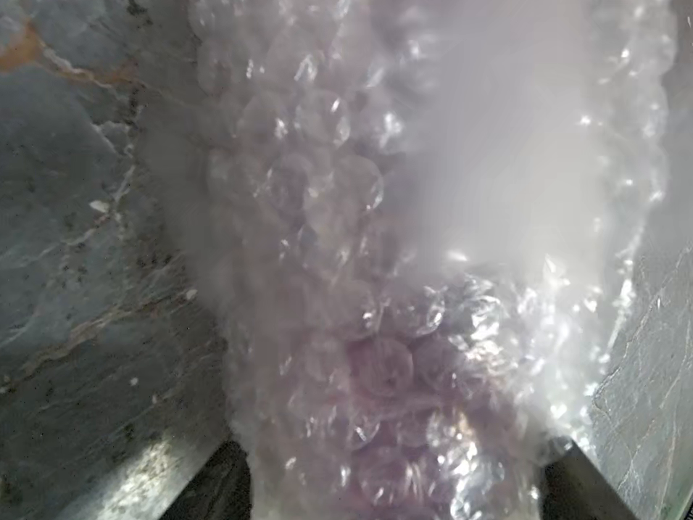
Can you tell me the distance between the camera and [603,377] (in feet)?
0.808

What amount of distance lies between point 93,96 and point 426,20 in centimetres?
6.5

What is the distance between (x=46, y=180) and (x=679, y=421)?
393 millimetres

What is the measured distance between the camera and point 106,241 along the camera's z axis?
100mm

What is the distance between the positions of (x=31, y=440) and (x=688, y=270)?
0.378 meters

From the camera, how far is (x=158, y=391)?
0.361ft

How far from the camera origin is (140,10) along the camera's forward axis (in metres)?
0.098

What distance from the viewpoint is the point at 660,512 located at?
31.5 cm

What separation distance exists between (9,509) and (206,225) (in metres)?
0.057

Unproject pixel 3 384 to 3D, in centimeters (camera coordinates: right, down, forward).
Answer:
(-5.9, 2.0, 9.4)

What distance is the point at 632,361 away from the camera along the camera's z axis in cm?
27.1

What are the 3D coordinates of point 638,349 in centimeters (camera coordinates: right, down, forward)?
(17.1, 4.8, 27.5)

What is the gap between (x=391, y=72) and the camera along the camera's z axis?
75 mm

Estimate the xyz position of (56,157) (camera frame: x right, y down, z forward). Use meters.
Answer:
(-0.053, -0.018, 0.093)

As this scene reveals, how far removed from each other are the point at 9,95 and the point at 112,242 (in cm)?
3.0

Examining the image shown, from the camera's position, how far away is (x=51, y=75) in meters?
0.091

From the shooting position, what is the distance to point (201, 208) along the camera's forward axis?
0.110 m
